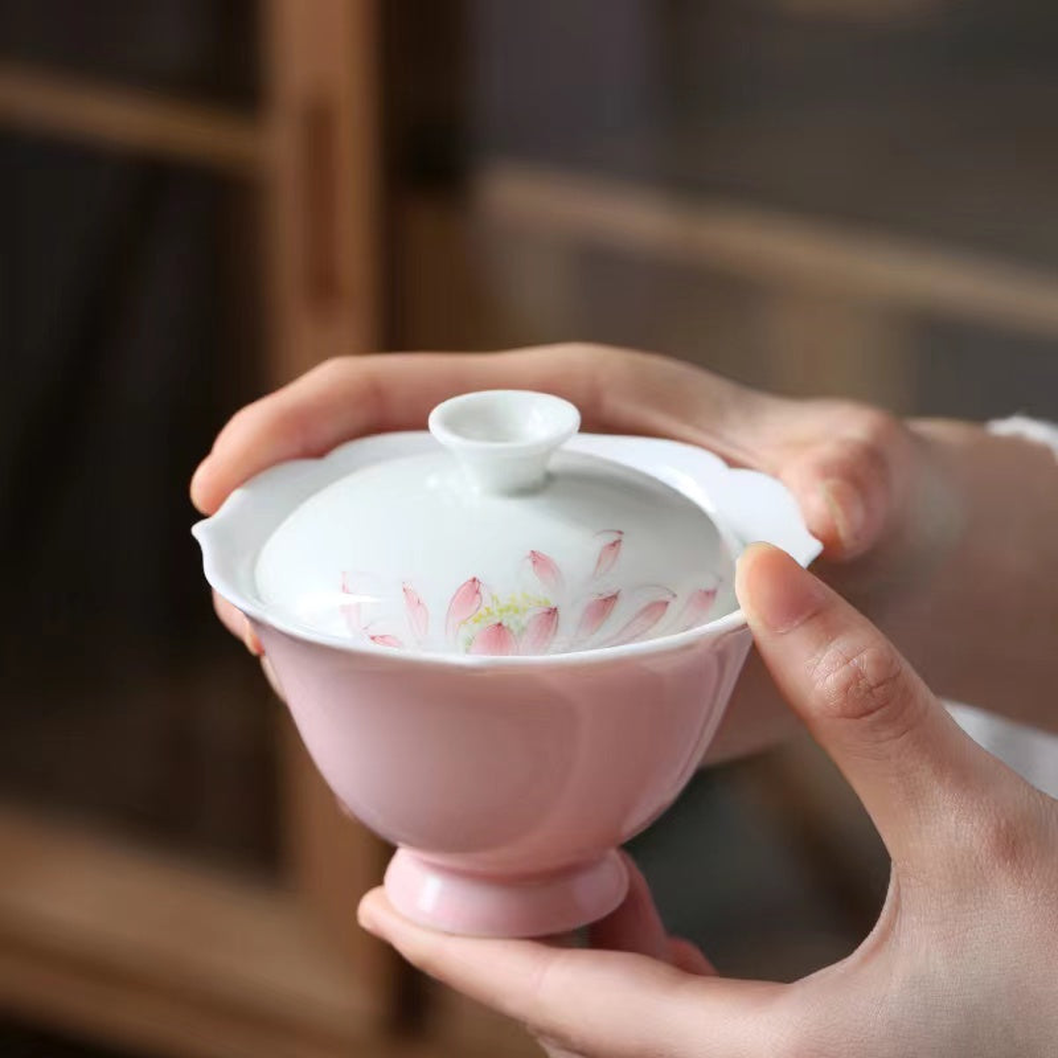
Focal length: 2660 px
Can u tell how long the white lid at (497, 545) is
roughly 7.8 cm
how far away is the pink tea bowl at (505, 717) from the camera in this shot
roughly 43.5 cm
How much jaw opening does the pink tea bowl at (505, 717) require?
roughly 9.1 cm
